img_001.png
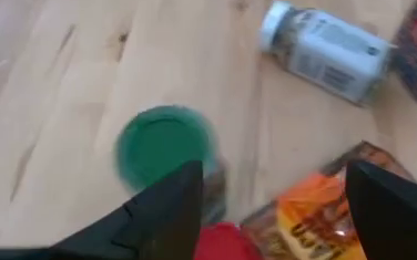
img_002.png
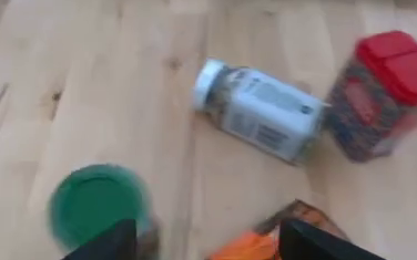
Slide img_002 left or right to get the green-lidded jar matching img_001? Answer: right
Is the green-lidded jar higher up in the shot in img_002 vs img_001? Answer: no
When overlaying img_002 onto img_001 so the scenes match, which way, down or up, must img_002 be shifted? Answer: up
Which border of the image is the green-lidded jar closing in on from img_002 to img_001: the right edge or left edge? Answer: right edge
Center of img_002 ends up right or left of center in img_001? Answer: right
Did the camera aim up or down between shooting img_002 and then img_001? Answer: down
